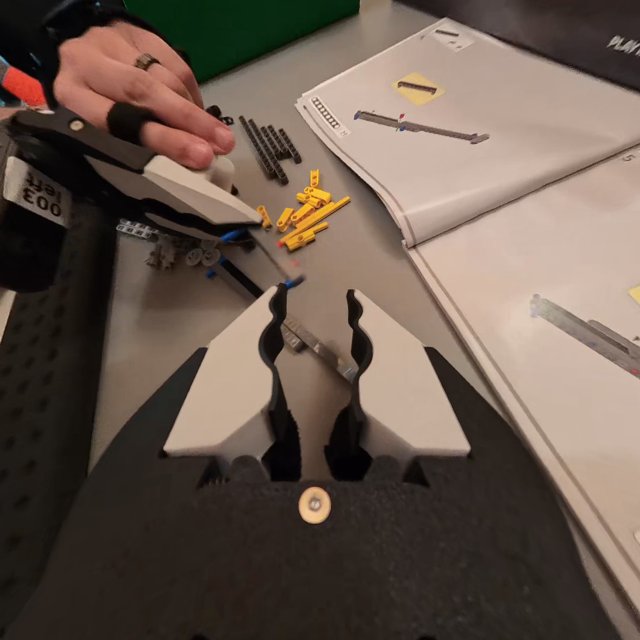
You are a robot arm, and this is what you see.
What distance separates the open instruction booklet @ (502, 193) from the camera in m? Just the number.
0.187
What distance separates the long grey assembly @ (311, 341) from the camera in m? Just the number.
0.188
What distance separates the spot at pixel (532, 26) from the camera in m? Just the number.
0.240
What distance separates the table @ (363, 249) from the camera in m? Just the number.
0.215
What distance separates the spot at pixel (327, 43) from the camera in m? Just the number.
0.348
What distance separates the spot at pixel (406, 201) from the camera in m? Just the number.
0.193
